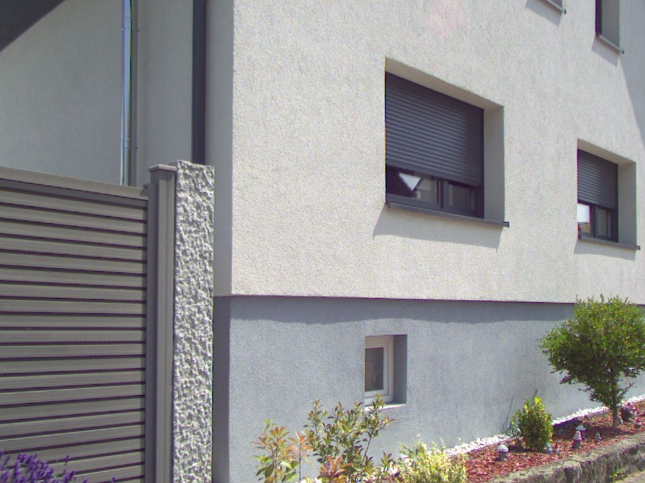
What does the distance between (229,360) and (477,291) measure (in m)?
3.08

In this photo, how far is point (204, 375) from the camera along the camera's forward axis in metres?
4.53

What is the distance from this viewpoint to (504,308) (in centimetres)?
703

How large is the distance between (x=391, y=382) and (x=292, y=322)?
1478mm

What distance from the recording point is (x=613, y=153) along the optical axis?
9.56 metres

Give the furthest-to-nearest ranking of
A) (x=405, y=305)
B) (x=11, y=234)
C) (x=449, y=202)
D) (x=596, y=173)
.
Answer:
(x=596, y=173) > (x=449, y=202) > (x=405, y=305) > (x=11, y=234)

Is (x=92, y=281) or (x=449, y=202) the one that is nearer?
(x=92, y=281)

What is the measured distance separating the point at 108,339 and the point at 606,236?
8.36 meters

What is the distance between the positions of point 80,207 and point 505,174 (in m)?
5.15

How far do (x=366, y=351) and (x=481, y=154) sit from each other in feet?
9.61

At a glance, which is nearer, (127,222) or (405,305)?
(127,222)

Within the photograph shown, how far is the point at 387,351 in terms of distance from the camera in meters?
5.91

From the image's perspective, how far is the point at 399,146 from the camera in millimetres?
6196

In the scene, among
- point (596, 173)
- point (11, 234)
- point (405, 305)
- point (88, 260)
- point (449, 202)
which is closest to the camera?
point (11, 234)

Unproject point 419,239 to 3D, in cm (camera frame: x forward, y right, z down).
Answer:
(598, 86, -1)

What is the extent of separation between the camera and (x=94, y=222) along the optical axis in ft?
10.2

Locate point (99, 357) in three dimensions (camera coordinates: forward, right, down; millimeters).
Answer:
(3096, -1081, 542)

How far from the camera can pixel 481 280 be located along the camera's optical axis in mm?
6659

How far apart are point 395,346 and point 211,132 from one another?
2502 millimetres

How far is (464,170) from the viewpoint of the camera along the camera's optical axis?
6977 millimetres

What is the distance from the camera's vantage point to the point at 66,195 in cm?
305

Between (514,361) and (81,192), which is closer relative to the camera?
(81,192)

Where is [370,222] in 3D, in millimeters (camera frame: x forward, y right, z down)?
(5538, 395, -141)
